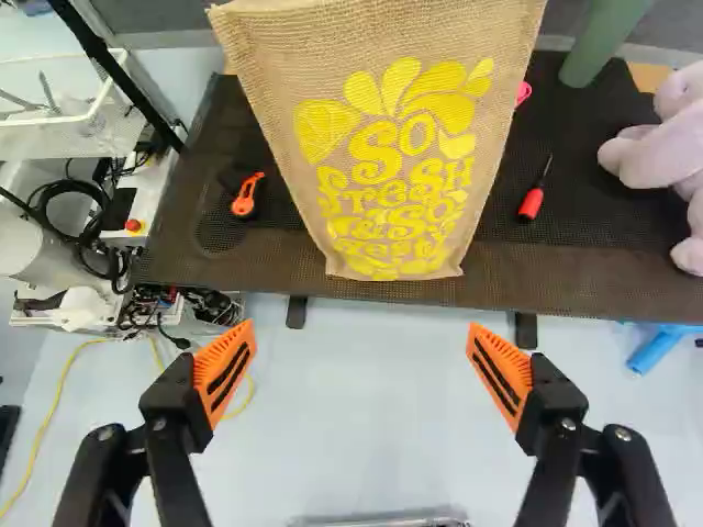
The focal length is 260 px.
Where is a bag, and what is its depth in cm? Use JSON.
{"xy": [394, 165], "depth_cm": 23.3}
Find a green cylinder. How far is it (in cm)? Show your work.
Pixel: (601, 43)
Edges: (584, 24), (617, 48)
Apparent size = √((617 − 584)² + (48 − 24)²) = 41 px
True size ≈ 8.0 cm
Distance = focal length × true size ÷ apparent size = 260 × 8.0 ÷ 41 = 50.7 cm
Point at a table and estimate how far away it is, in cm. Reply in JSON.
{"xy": [614, 288], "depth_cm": 41.1}
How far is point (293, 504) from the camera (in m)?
0.835
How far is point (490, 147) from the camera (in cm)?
24.5
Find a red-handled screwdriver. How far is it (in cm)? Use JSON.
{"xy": [532, 202], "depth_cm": 43.7}
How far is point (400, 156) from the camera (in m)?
0.228
